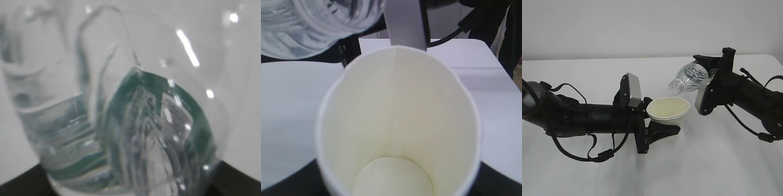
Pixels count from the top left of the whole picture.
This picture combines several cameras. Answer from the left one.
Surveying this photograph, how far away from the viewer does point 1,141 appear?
206 millimetres

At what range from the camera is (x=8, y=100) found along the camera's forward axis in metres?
0.227

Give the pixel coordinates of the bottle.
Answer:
(134, 122)

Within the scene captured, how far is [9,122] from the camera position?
22.3 cm

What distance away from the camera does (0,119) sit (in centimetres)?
21.2

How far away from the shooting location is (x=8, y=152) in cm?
21.2

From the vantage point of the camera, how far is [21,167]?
0.226m
